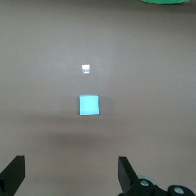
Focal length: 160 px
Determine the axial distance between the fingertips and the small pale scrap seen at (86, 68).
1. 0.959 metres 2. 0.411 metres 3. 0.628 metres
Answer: 2.
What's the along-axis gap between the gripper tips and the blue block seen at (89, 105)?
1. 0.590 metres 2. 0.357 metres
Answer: 2.
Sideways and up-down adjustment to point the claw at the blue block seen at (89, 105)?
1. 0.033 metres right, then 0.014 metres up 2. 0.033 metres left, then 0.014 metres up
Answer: 1.
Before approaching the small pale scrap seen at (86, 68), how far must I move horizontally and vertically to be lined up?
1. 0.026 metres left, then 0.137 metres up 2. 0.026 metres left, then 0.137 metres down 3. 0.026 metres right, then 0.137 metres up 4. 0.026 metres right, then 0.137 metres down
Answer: 3.
